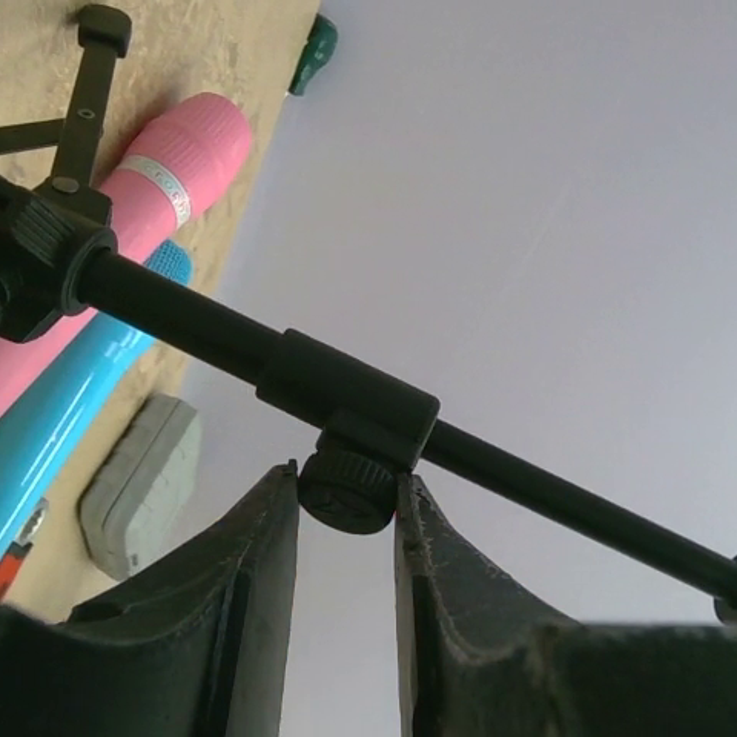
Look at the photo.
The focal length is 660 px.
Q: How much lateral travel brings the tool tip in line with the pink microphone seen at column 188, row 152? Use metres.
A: Left by 0.077 m
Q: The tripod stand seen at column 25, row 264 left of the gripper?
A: Yes
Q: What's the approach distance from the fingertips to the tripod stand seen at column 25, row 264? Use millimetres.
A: 31 mm
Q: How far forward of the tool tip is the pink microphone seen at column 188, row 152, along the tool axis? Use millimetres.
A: 185 mm
